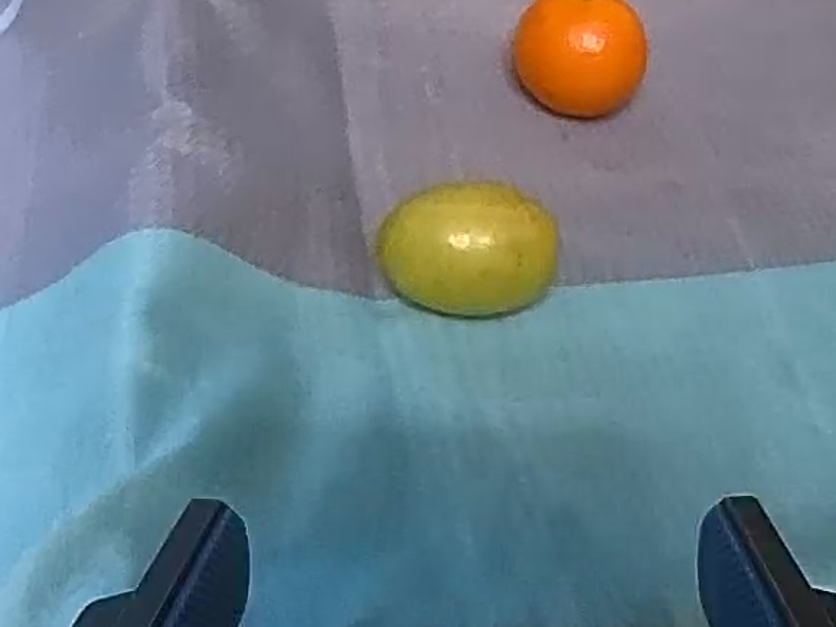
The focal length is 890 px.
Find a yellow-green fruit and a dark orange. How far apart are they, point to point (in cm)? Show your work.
Yellow-green fruit: pixel (474, 247), depth ≈ 21.4 cm
Dark orange: pixel (578, 45), depth ≈ 27.7 cm
Offset across the image ≈ 7.5 cm
Depth offset = 27.7 - 21.4 = 6.3 cm
Total distance = √(offset across the image² + depth offset²) = √(7.5² + 6.3²) = 9.8 cm
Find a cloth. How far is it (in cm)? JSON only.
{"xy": [19, 51], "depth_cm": 27.3}
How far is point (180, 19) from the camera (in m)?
0.251
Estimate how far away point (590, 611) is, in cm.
16.0
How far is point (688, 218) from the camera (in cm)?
27.6
